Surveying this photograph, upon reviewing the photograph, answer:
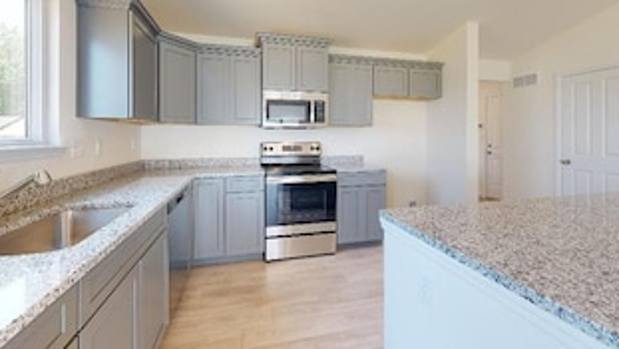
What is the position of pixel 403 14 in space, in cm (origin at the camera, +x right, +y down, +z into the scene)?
(92, -161, 349)

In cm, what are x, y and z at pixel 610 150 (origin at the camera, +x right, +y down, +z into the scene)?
(307, -30, 381)

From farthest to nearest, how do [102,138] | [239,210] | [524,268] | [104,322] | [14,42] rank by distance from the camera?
1. [239,210]
2. [102,138]
3. [14,42]
4. [104,322]
5. [524,268]

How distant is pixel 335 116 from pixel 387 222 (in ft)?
8.34

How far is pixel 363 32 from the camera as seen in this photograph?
12.5 ft

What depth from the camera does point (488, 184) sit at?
6.14 m

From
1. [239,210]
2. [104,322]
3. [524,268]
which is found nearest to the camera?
[524,268]

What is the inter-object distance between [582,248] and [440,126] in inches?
134

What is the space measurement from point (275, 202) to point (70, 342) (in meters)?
2.46

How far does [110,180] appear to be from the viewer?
2785mm

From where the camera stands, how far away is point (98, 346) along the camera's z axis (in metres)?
1.24

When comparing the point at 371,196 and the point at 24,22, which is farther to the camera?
the point at 371,196

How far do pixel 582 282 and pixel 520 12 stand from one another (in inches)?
147

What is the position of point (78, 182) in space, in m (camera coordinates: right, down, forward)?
(-1.42, 0.02, 2.28)

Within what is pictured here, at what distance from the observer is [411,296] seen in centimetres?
150

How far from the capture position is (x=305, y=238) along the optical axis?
11.7 ft

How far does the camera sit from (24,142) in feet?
6.20

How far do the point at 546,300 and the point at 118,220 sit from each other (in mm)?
1478

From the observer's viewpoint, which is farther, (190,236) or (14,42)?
(190,236)

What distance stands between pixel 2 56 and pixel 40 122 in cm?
39

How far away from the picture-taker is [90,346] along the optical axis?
1183 millimetres

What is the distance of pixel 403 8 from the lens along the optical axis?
339cm

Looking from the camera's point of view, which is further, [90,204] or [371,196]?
[371,196]
